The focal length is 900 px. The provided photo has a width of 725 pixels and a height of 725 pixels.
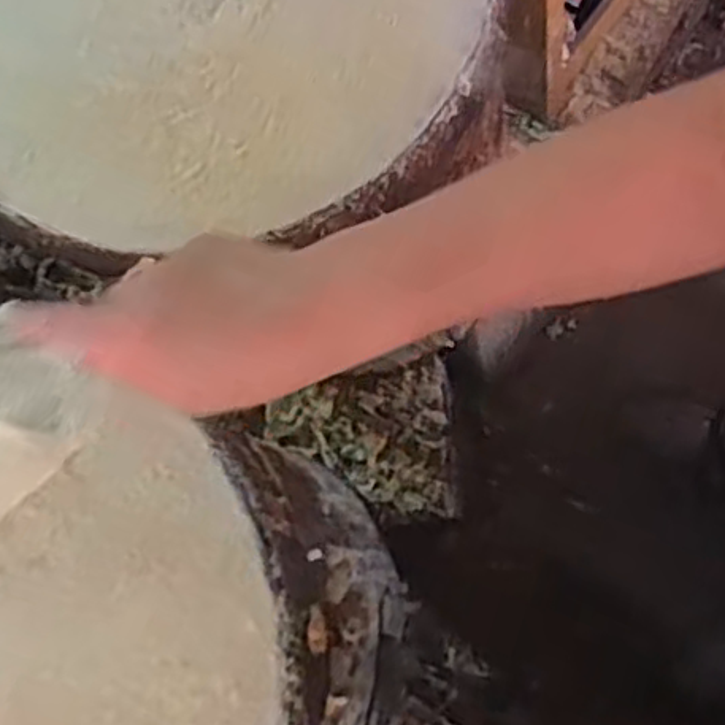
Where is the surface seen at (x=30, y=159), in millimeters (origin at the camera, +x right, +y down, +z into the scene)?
(-197, -126, 563)

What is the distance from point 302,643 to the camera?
49.7cm

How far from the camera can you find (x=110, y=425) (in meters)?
0.52

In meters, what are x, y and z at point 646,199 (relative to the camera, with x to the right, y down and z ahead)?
(0.116, -0.066, 0.351)

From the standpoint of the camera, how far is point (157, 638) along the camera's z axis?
1.624ft

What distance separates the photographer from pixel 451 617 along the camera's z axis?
1297 mm

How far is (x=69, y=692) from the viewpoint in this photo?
19.51 inches

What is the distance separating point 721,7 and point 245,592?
1.27m

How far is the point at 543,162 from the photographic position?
36.7cm

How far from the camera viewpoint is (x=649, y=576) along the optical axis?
1.27 metres

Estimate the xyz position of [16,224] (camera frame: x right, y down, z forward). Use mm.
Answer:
(-202, -86, 564)

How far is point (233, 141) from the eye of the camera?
0.54 meters

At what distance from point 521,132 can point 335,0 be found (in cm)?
71.2

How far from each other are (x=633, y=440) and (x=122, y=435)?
944 millimetres

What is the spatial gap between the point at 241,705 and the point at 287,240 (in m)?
0.24

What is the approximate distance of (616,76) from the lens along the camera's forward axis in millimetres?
1212

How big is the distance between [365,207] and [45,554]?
0.799 feet

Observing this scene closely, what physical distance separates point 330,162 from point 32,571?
0.26 m
